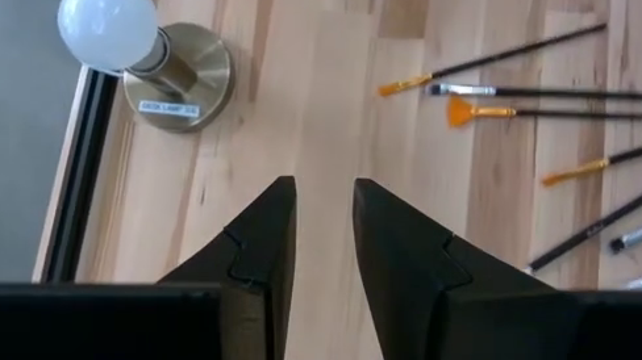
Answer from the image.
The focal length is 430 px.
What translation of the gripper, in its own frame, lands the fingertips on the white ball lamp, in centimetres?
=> left: 10.7, up: 1.9, forward: 16.3
